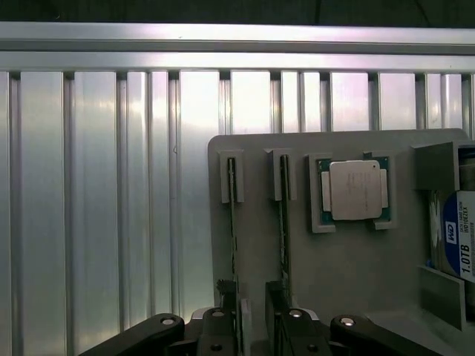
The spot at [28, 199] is 0.00 m above the table.
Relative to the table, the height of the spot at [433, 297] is 0.02 m.
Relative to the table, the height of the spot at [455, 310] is 0.04 m.
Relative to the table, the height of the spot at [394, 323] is 0.02 m.
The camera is 0.23 m above the table.
